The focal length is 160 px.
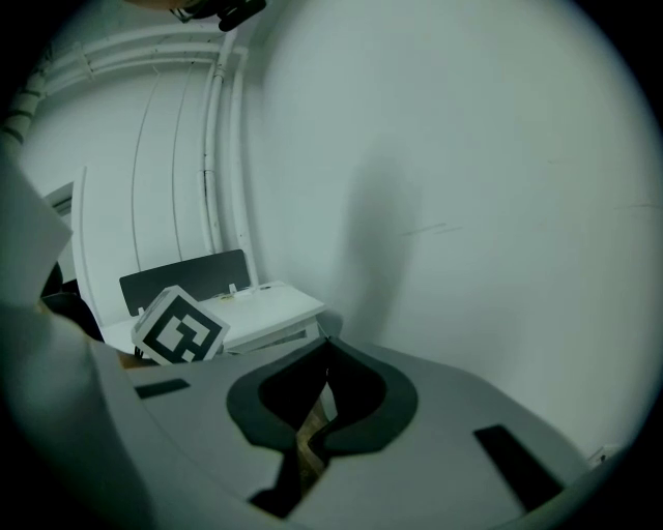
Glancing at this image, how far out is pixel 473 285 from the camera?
0.258 m

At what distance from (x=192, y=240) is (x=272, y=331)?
855 mm

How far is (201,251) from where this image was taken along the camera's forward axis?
83.1 centimetres

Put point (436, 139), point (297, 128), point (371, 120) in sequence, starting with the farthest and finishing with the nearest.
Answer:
point (297, 128) > point (371, 120) > point (436, 139)

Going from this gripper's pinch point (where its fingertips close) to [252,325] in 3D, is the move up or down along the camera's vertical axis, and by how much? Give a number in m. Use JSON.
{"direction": "down", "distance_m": 0.138}

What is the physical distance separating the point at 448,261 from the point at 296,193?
71.9 centimetres

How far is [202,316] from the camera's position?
117 millimetres

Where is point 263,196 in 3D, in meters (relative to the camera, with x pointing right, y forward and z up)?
(-0.489, 1.045, 0.506)

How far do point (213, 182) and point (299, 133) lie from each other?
637 millimetres

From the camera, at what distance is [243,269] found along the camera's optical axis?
0.890m

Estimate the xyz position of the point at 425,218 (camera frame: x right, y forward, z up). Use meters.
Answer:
(0.214, 0.318, 0.105)

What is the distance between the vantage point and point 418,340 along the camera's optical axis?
39.7 cm

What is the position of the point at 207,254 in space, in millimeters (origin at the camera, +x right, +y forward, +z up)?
(-737, 804, 68)

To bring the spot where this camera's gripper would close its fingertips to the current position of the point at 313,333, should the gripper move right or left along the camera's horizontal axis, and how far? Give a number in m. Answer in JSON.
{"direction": "left", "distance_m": 0.056}

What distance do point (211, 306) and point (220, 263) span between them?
268 mm

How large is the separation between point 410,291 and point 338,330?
18.53 inches

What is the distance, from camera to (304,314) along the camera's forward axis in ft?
1.648

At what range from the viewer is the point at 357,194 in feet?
1.499

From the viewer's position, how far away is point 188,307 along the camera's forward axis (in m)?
0.110

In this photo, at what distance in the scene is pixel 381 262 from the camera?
44.9 cm

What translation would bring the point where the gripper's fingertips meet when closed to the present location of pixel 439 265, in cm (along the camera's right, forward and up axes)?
(25.3, 20.8, 5.3)

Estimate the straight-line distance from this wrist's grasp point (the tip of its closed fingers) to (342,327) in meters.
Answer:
0.647

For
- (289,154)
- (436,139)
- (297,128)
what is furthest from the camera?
(289,154)

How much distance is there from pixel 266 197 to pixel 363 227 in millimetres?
898

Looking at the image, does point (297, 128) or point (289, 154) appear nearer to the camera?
point (297, 128)

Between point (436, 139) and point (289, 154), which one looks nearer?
point (436, 139)

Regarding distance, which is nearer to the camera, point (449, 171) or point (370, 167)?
point (449, 171)
